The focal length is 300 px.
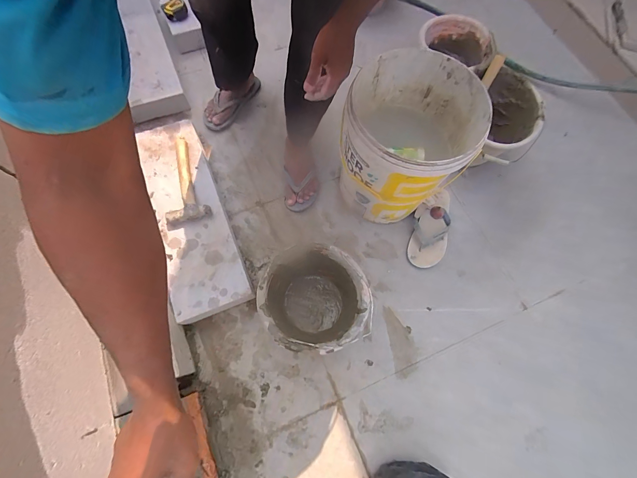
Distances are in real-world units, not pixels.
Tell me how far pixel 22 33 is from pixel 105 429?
49.2cm

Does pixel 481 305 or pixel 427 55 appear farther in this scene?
pixel 481 305

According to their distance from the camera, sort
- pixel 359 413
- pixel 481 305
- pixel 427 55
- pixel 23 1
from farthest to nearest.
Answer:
pixel 481 305
pixel 359 413
pixel 427 55
pixel 23 1

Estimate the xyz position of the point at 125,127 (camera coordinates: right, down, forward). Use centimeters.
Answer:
(-15.5, -9.0, 23.8)

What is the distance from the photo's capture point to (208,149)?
0.973 m

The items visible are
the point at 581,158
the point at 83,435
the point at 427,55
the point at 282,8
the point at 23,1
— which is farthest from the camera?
the point at 282,8

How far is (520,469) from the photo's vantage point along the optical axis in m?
0.725

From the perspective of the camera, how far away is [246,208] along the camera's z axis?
905 millimetres

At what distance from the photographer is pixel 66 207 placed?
0.726 feet

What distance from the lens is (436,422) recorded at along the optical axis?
2.410ft

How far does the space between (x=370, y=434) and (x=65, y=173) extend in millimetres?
804

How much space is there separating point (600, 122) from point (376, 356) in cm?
115.6

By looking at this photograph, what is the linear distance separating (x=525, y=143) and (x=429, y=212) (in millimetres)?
312

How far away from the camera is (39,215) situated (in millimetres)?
222

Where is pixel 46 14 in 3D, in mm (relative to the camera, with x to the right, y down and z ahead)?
(-145, -120, 158)

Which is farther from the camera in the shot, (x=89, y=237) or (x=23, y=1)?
(x=89, y=237)

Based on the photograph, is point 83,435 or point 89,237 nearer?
point 89,237

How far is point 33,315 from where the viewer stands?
0.374 metres

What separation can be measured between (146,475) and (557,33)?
177.2 cm

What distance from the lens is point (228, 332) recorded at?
797 millimetres

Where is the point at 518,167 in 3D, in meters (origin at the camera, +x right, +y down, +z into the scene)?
(0.716, -0.256, 1.064)

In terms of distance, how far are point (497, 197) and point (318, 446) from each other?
95.7 cm

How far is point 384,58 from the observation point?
679mm
